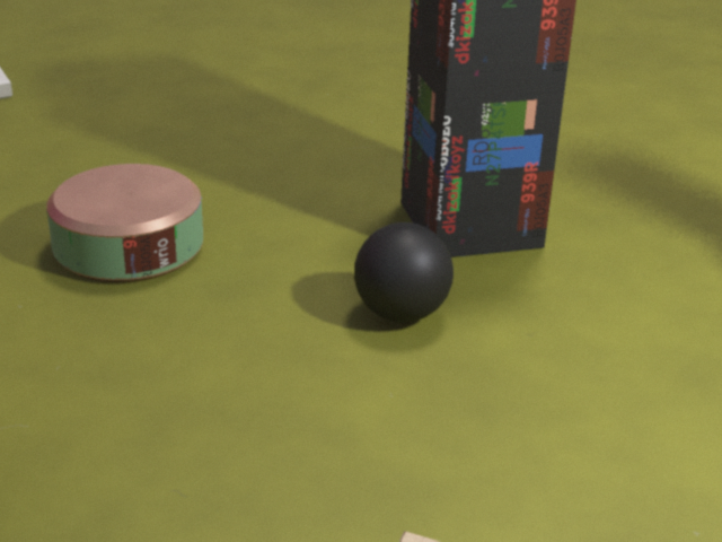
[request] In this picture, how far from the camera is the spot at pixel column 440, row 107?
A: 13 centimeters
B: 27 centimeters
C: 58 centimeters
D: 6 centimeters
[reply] C
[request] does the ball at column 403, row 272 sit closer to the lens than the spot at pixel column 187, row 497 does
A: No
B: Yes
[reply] A
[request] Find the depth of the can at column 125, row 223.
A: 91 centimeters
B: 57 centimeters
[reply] B
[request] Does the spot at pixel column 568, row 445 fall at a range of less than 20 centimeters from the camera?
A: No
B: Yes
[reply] A
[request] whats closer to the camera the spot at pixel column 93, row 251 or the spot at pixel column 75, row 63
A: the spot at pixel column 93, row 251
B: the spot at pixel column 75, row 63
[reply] A
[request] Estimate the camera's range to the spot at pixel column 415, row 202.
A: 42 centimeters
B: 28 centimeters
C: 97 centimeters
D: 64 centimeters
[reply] D
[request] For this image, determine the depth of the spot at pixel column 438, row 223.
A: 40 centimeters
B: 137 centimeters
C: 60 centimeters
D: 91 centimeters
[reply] C
